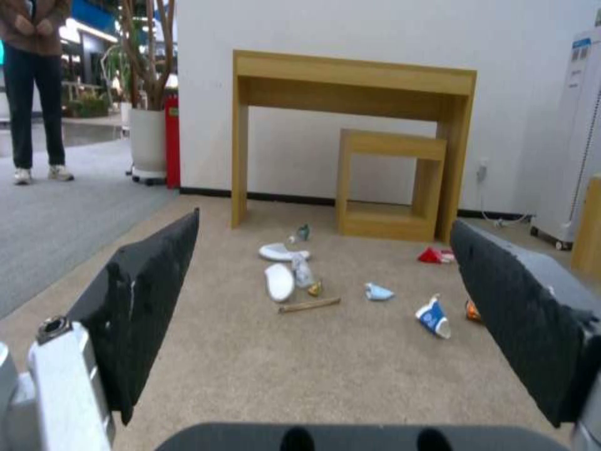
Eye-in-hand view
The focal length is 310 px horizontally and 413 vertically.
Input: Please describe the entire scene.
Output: The photograph shows an indoor space in which a wooden desk, with a smaller wooden piece beneath it, stands against a white wall. Several small items, including a pair of white shoes or slippers and some crumpled litter, are scattered across the beige floor, while two dark gripper fingers frame the view. A person stands on the left near a large potted plant.
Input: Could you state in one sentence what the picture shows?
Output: The picture shows a robotic gripper's view of a floor littered with small objects in front of a wooden desk, with a person standing in the background on the left.
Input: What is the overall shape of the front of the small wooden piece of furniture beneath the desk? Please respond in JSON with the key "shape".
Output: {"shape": "rectangular"}
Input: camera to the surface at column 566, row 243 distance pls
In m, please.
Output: Its depth is about 1.90 m.
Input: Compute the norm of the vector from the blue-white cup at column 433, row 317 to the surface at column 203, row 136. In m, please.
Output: That's roughly 1.89 m.
